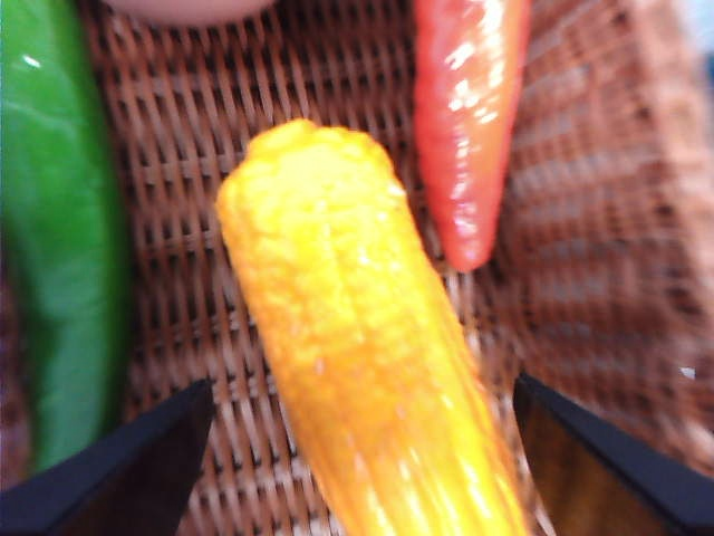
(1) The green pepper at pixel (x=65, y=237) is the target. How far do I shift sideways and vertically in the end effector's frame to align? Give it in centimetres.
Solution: It's 7.5 centimetres left and 3.4 centimetres up in the gripper's frame.
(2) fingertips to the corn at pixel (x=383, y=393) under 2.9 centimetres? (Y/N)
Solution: Y
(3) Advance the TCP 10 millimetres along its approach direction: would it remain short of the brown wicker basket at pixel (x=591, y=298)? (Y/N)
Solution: Y
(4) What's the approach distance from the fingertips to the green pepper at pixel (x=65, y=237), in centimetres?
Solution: I'd say 1.5 centimetres.
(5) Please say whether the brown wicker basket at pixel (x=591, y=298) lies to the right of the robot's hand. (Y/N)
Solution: Y
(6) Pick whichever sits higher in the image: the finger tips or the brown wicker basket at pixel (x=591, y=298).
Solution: The brown wicker basket at pixel (x=591, y=298) is higher in the image.
